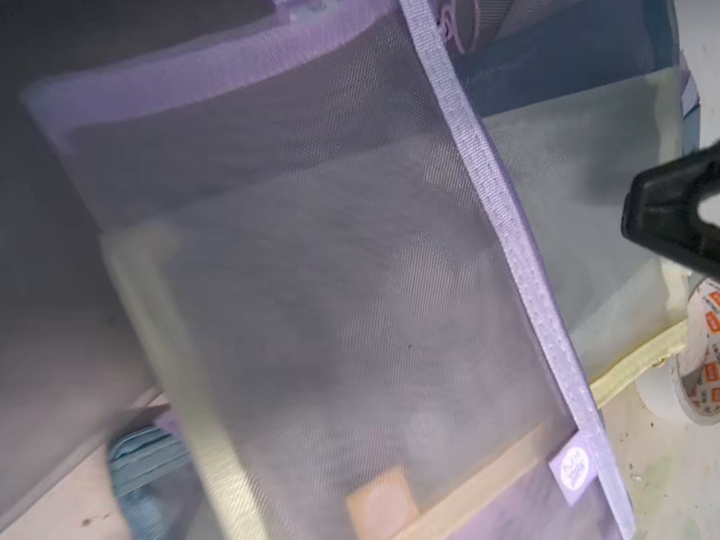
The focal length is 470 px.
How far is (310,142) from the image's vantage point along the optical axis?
135mm

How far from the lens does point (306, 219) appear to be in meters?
0.132

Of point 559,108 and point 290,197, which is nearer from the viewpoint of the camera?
point 290,197

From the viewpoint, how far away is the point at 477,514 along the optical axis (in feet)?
0.480

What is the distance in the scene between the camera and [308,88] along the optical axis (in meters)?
0.135

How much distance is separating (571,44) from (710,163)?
0.074m

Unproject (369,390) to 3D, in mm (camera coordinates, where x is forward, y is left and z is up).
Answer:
(134, -3, -33)

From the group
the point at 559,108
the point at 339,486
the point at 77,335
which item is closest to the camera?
the point at 339,486

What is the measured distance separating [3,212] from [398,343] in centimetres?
11.6

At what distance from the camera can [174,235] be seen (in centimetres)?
12.3

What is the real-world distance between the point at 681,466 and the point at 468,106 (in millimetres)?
290

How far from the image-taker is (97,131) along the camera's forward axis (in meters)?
0.125

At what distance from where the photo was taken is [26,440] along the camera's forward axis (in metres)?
0.145

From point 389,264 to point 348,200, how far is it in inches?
0.80

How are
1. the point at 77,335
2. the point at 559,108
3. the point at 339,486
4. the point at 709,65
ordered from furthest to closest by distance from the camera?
the point at 709,65, the point at 559,108, the point at 77,335, the point at 339,486

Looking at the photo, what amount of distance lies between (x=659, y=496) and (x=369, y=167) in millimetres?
290

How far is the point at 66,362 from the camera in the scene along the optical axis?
149mm

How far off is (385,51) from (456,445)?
0.112 metres

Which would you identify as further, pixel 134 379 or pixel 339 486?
pixel 134 379

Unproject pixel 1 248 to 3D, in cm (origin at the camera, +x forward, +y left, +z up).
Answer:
(14.3, 10.0, 0.4)

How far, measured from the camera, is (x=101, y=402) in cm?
15.3

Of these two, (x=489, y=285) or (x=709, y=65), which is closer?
(x=489, y=285)

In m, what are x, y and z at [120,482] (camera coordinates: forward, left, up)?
(0.154, 0.078, -0.066)
